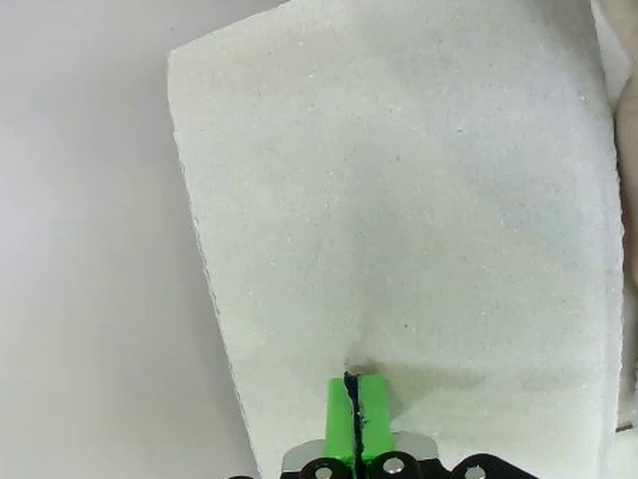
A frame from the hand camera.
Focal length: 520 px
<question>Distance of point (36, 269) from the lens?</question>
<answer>23.1 cm.</answer>
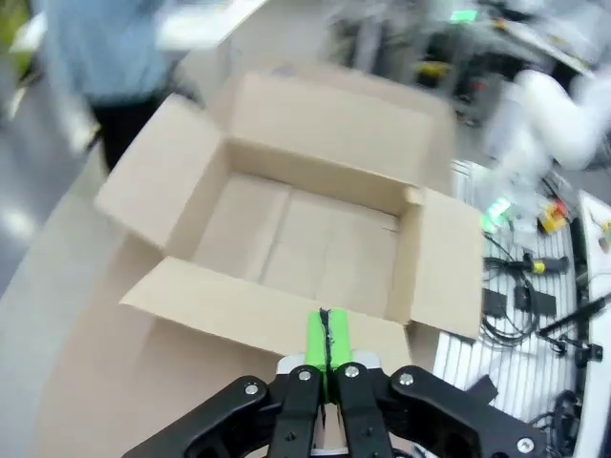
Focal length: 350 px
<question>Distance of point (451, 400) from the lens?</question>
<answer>8.4 cm.</answer>
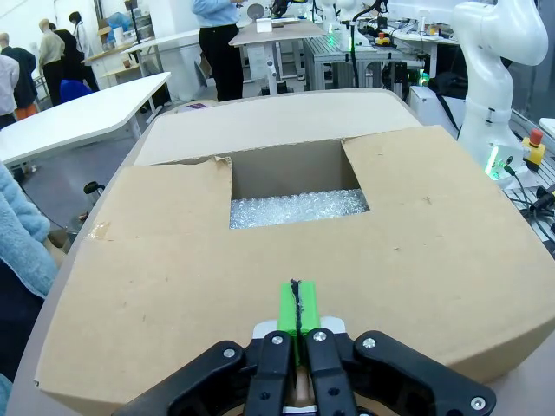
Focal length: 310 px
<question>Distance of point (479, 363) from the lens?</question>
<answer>14.1 cm.</answer>
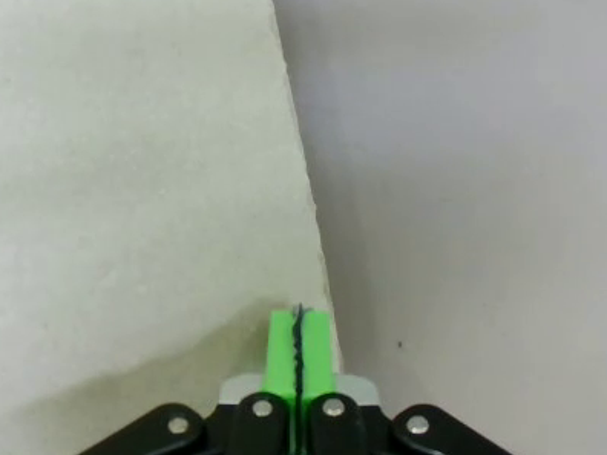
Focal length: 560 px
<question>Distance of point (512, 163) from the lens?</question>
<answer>19.4 cm.</answer>
